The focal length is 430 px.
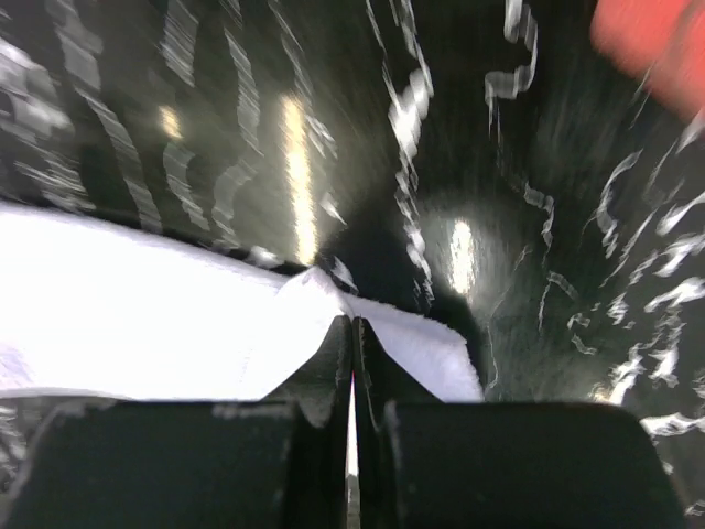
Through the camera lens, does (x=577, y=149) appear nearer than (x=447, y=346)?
Yes

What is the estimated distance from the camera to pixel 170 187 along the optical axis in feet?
0.70

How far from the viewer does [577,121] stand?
16.0cm

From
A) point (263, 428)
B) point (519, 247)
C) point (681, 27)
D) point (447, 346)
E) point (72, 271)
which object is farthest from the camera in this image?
point (72, 271)

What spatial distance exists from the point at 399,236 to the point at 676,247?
0.11 metres

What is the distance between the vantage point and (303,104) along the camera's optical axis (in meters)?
0.18

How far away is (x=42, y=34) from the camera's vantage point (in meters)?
0.19

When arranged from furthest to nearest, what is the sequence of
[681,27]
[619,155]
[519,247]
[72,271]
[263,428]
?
[72,271] > [519,247] > [619,155] > [681,27] > [263,428]

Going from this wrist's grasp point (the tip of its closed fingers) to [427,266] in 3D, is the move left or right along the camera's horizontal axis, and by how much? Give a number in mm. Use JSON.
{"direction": "right", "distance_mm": 35}

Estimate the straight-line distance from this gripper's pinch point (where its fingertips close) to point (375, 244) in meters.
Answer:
0.06

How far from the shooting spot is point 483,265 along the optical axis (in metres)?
0.20

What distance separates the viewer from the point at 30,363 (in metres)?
0.28

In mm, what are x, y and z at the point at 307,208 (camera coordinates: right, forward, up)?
(-23, 203, 28)

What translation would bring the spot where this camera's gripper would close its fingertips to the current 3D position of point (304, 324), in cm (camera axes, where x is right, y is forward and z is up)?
(-2.4, 6.5, -0.8)

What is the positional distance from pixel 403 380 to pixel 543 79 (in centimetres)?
12.8

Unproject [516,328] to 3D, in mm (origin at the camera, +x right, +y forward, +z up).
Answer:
(77, 208, -29)

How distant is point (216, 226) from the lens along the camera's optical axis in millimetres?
219

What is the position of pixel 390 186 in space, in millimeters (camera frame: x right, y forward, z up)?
(15, 189, 36)

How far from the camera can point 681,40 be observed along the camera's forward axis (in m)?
0.13

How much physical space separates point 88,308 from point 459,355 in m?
0.21

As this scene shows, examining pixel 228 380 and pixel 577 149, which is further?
pixel 228 380

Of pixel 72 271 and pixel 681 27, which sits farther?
pixel 72 271

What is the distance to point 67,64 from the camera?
7.70 inches

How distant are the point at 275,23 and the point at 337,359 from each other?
0.452ft

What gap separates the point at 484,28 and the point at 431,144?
0.04 meters

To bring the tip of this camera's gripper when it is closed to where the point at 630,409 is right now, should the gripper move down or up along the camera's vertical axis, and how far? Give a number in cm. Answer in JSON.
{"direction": "down", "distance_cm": 5.1}

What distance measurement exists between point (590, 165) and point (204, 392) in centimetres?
24.0
